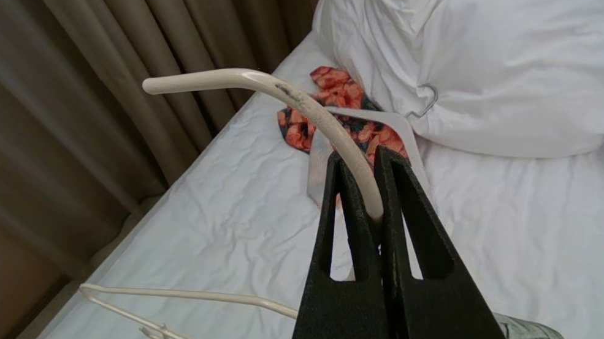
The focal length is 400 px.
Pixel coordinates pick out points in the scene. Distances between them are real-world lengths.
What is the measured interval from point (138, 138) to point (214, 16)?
2.112 feet

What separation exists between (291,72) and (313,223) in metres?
0.595

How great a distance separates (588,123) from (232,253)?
2.672 feet

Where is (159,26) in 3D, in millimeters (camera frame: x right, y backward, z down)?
(-562, -1625, -571)

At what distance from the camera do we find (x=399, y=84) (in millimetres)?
964

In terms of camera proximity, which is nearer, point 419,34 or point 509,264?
point 509,264

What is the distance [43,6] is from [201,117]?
26.39 inches

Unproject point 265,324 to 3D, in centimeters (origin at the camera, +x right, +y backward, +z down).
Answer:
(-6.9, -77.3, 30.1)

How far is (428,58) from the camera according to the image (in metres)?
0.895

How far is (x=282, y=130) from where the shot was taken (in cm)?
110.8

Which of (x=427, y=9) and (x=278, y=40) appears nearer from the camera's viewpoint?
(x=427, y=9)

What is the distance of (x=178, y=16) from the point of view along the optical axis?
5.319 ft

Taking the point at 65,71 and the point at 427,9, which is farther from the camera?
the point at 65,71

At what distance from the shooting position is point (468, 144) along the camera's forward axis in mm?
899

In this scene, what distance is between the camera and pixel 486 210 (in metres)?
0.822

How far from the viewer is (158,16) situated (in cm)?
159.7

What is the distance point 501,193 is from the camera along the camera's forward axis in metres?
0.840
